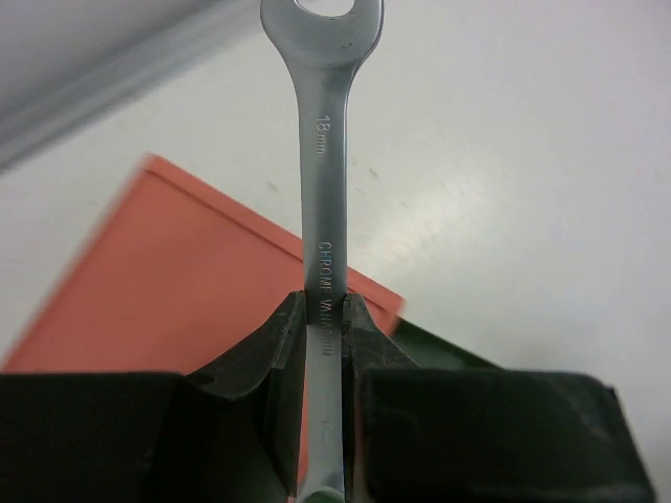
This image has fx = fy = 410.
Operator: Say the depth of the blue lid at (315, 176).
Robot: I'd need a view that shows the blue lid, and this one doesn't.
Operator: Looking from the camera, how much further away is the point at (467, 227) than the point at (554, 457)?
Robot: 404 mm
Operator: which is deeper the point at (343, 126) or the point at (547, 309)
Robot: the point at (547, 309)
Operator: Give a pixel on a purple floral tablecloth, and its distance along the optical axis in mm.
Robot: I can't tell, because I don't see any purple floral tablecloth.
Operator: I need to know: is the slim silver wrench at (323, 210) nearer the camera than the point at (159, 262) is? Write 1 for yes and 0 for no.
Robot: 1
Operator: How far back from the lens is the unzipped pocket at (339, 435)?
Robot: I can't find the unzipped pocket in this picture.
